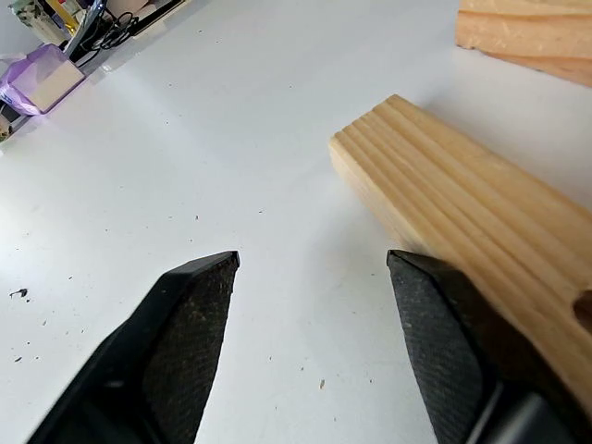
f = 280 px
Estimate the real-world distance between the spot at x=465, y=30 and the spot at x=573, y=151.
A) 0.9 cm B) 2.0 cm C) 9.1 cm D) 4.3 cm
C)

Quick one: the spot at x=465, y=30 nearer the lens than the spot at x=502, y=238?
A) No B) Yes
A)

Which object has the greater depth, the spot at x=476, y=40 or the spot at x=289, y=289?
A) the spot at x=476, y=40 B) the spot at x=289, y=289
A)

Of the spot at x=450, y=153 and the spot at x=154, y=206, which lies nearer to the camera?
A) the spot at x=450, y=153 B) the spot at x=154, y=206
A)

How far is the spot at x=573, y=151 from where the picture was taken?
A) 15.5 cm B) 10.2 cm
B)

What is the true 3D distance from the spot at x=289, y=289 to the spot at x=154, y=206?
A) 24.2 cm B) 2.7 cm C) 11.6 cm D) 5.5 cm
C)

